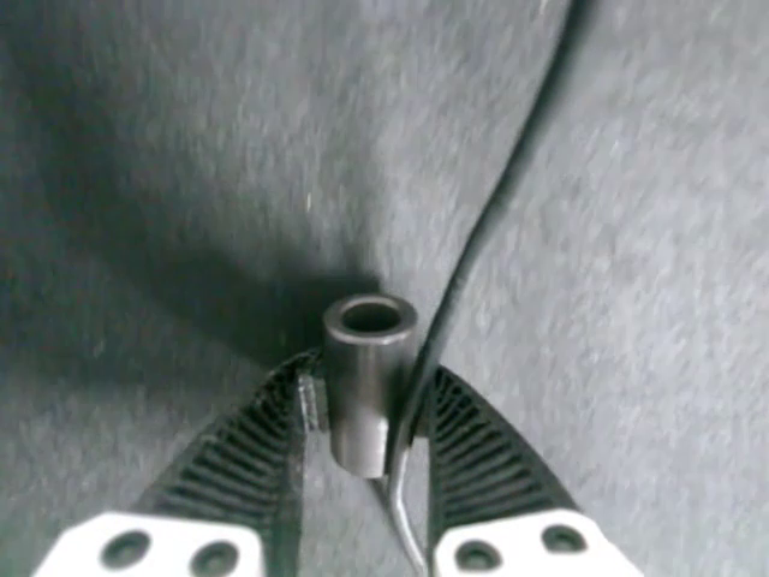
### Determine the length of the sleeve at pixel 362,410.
approx. 41 mm

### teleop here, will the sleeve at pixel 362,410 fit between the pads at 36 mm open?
yes

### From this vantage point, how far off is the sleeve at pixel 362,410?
approx. 111 mm

